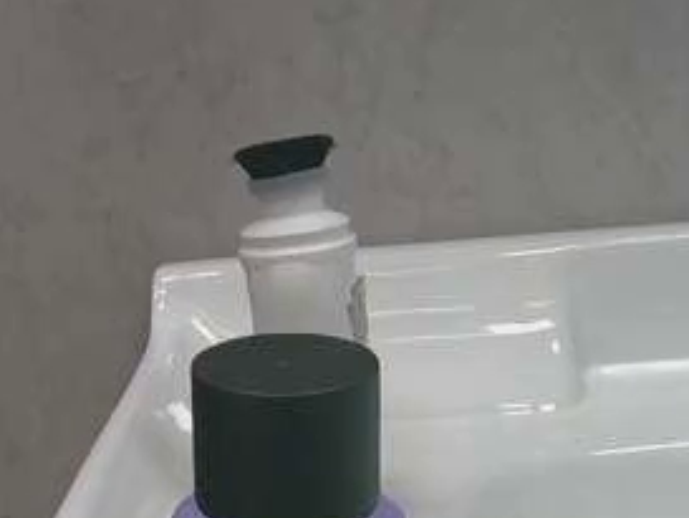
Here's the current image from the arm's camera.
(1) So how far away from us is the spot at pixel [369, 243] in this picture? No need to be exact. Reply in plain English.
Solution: 0.54 m or so.
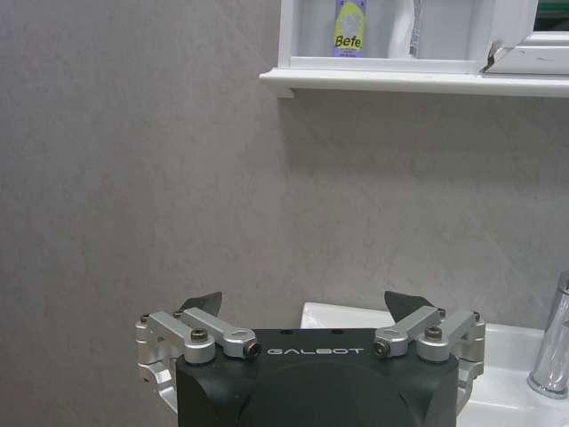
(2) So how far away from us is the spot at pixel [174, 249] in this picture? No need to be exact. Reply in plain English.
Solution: 0.68 m or so.
